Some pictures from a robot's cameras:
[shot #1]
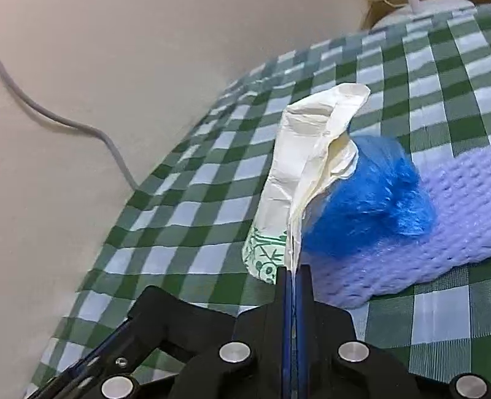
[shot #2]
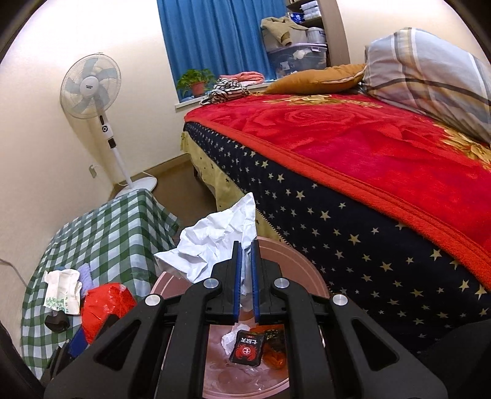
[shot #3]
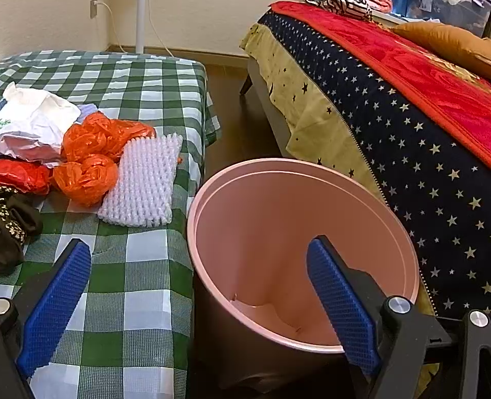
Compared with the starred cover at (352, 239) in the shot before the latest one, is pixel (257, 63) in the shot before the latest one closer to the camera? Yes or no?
No.
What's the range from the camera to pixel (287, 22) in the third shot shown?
781 mm.
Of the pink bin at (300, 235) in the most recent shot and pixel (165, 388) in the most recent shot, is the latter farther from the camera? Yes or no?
No.
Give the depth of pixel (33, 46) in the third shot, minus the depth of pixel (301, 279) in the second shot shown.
402 mm.
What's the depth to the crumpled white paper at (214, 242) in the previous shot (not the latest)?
140 mm.
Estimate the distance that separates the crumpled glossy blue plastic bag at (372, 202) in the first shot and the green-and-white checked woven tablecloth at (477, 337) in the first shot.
97 mm.
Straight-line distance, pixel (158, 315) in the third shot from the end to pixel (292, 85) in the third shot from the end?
363 mm.
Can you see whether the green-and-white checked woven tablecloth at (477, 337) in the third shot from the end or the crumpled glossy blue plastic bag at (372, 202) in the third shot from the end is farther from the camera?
The crumpled glossy blue plastic bag.
